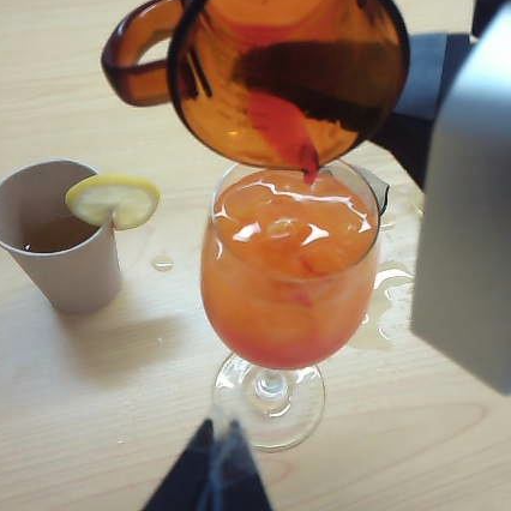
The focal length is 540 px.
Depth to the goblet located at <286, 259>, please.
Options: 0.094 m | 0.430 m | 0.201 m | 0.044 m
0.201 m

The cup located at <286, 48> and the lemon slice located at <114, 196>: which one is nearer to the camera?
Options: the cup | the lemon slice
the cup

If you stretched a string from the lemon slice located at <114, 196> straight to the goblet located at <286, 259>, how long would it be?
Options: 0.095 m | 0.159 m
0.159 m

